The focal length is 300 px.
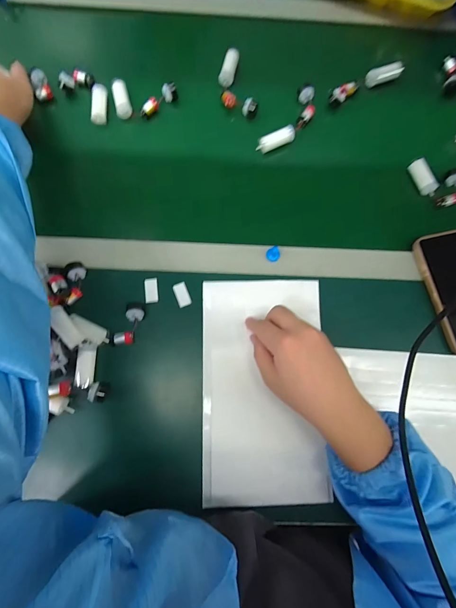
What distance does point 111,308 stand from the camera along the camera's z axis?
14.86 inches

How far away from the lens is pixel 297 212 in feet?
1.769

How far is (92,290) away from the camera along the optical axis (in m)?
0.384

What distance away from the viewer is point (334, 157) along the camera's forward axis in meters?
0.489

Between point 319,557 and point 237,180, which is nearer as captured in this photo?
point 319,557

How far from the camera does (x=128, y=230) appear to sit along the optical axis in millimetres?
597

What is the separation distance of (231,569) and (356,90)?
614mm

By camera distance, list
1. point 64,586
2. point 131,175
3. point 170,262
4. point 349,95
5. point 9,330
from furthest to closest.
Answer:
point 131,175, point 349,95, point 170,262, point 9,330, point 64,586

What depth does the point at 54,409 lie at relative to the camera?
13.26 inches

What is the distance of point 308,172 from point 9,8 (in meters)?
0.585

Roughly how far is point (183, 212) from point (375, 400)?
1.556 ft

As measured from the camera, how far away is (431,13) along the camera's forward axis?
50.0 centimetres

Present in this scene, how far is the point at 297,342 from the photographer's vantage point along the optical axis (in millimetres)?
298

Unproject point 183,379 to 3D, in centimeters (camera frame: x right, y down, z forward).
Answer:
(-5.5, 9.3, 37.1)

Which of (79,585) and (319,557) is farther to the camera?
(319,557)

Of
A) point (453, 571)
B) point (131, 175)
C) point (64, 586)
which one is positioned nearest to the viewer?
point (64, 586)

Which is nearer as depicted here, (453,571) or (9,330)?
(9,330)

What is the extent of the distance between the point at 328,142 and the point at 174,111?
253 millimetres

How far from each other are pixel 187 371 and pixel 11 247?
8.73 inches

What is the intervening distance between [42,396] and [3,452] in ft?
0.182

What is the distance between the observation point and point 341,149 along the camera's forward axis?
1.577 ft

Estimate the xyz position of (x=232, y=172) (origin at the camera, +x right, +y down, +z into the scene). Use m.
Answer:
(0.009, -0.248, 0.561)

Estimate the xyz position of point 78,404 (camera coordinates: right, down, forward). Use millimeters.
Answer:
(-180, 122, 360)
